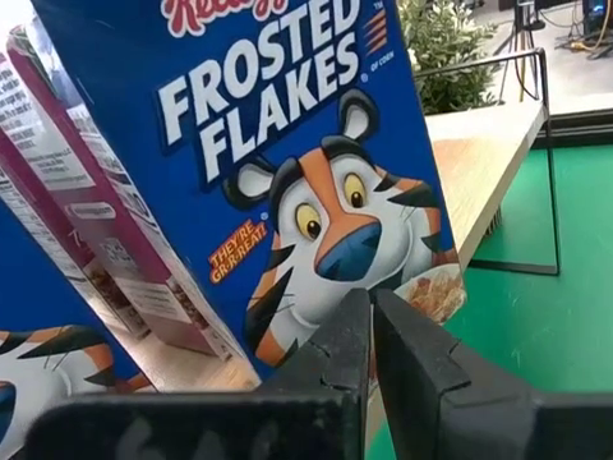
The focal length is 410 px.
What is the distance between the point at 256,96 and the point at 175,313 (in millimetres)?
87

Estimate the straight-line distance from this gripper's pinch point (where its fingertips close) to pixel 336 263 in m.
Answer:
0.023

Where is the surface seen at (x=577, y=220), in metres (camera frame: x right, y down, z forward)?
(0.253, -0.009, 0.368)

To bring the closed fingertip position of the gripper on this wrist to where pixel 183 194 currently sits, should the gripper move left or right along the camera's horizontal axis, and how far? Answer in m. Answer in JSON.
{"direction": "left", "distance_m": 0.047}

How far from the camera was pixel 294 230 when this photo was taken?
119mm

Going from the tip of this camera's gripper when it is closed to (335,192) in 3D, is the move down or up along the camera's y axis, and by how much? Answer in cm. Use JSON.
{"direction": "up", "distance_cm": 3.1}

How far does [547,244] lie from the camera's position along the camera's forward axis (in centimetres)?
35.5

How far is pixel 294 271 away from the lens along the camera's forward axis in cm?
12.1

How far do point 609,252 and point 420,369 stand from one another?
346 millimetres

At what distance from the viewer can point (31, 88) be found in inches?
4.45

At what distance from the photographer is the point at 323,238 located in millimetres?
125

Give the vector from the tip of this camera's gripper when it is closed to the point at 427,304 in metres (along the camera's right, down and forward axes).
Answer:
(0.027, 0.007, 0.039)

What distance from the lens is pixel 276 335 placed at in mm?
120

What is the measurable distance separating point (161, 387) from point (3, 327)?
6.2cm

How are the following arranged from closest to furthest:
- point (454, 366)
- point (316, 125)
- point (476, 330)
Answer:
point (454, 366) < point (316, 125) < point (476, 330)

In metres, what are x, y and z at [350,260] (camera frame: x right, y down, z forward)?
(0.014, 0.009, 0.130)

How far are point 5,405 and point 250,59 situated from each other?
108 millimetres

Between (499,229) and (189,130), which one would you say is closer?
(189,130)

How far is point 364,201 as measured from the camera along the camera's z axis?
13.0 centimetres

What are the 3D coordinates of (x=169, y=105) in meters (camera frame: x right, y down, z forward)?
(-0.032, -0.029, 0.098)

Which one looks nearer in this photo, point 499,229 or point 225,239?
point 225,239

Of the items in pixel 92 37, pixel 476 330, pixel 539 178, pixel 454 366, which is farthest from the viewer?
pixel 539 178

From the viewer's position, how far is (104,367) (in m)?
0.127

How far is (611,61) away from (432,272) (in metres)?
3.404

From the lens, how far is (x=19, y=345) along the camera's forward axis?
11.1cm

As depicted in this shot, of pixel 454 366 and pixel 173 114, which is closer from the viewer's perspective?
pixel 454 366
